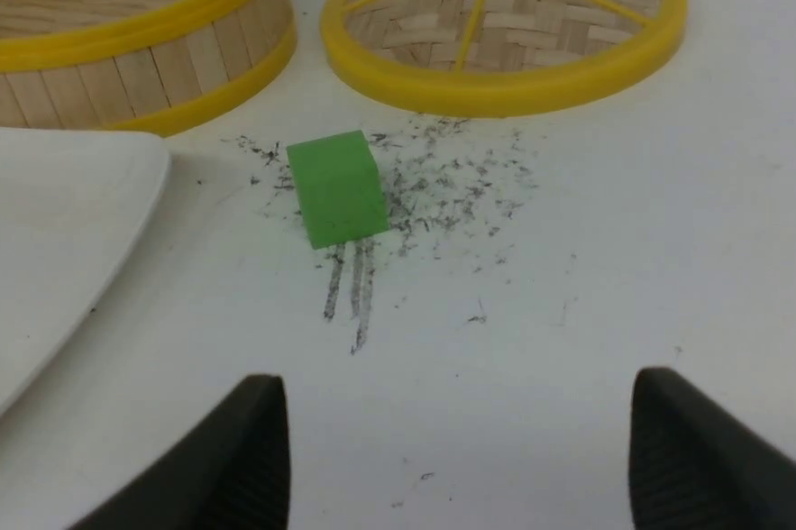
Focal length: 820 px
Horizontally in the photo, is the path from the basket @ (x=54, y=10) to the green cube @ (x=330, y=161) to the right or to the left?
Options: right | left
right
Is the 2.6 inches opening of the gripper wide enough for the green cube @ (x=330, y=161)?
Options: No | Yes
Yes
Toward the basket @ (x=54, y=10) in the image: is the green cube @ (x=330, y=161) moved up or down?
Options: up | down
up
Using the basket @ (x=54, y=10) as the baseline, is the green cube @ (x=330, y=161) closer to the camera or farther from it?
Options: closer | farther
closer
